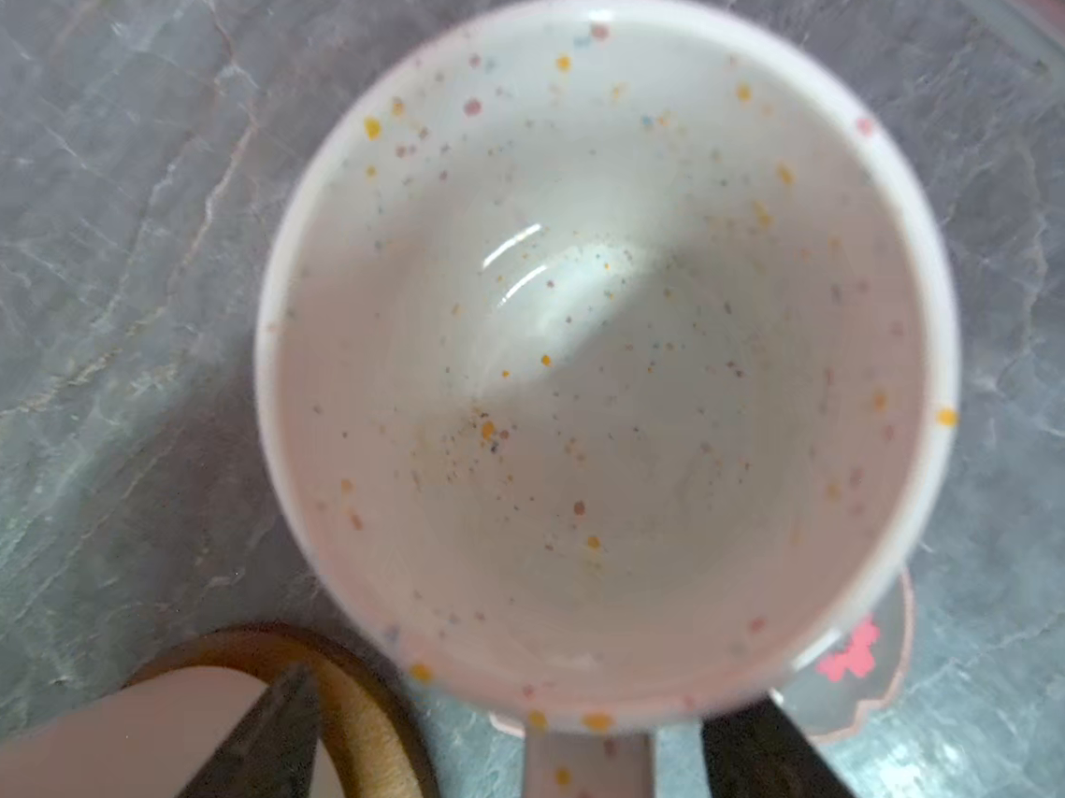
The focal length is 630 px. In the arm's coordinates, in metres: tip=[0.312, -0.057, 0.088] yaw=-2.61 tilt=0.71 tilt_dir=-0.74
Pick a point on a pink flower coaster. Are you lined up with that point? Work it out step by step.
Pink flower coaster: pixel (868, 660)
Spot straight below the gripper: (566, 604)
Offset right in the image ≈ 0.072 m
Offset up in the image ≈ -0.010 m
Image right, in the arm's axes = (cos(yaw), sin(yaw)) = (cos(-2.61), sin(-2.61)) = (-0.862, -0.507)
Image up, in the arm's axes = (-sin(yaw), cos(yaw)) = (0.507, -0.862)
Move = offset right · image right + offset up · image up = 0.072 · (-0.862, -0.507) + (-0.010) · (0.507, -0.862) = (-0.067, -0.028) m
New position = tip + move = (0.312, -0.057) + (-0.067, -0.028) = (0.245, -0.085) m
Length of the move = √((-0.067)² + (-0.028)²) = 0.073 m
Lined up (within 0.02 m)? 0.073 ≥ 0.02, so no
